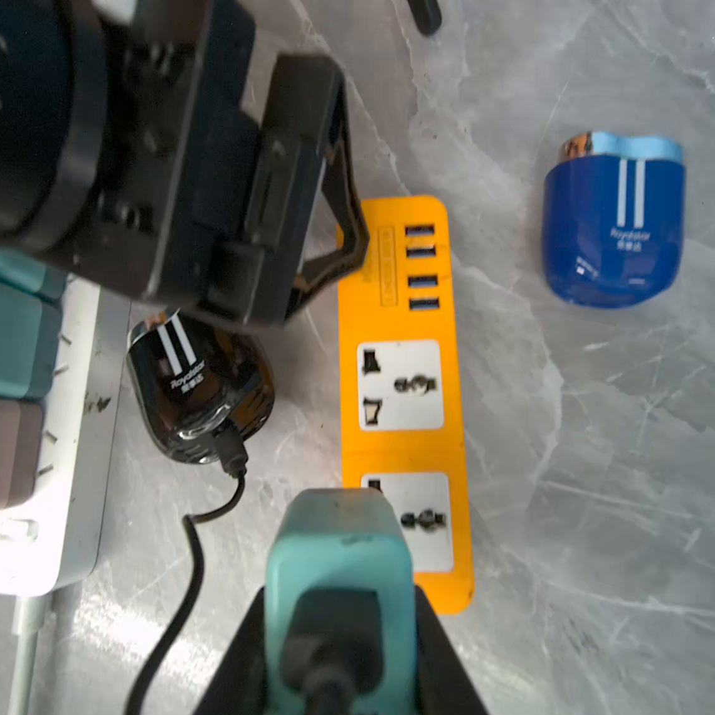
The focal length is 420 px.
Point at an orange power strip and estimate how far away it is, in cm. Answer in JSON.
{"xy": [401, 390], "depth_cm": 17.2}
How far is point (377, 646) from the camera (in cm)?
6.3
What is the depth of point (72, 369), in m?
0.19
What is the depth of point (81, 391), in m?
0.19
